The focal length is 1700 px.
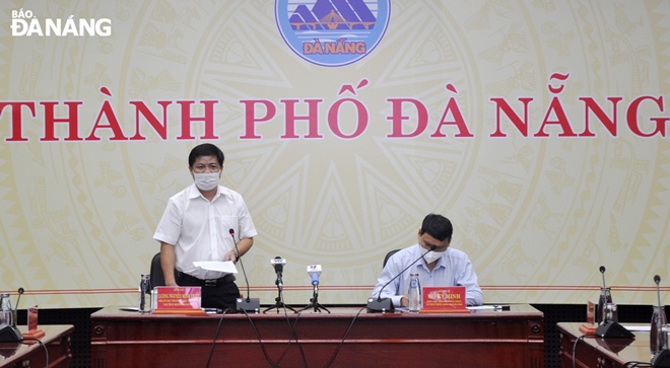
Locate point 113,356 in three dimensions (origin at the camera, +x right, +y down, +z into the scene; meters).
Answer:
(-0.94, 0.73, 7.18)

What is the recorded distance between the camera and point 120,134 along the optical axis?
9.75 m

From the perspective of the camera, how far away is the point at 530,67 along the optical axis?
31.7 ft

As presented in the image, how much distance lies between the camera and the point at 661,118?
9698 mm

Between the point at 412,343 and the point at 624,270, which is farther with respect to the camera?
the point at 624,270

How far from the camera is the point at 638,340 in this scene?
21.9 feet

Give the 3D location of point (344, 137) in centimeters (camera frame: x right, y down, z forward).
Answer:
(6, -27, 974)

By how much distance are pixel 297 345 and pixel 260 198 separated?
107 inches

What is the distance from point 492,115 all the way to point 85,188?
2.37 meters

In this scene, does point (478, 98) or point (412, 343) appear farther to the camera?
point (478, 98)

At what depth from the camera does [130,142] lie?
9.75 m

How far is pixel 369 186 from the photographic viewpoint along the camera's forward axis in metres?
9.73

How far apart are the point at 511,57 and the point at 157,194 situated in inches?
85.5

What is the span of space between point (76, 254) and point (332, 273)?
4.86 ft

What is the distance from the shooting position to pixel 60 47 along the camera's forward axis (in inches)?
383

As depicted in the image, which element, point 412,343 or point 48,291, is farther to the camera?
point 48,291

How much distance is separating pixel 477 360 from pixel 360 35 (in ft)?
9.90

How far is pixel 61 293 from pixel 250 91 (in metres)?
1.60

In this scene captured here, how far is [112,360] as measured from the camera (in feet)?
23.5

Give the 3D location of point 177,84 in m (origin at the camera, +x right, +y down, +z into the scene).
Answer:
(-0.90, -0.57, 9.71)

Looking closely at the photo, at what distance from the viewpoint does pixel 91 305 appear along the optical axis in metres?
9.80
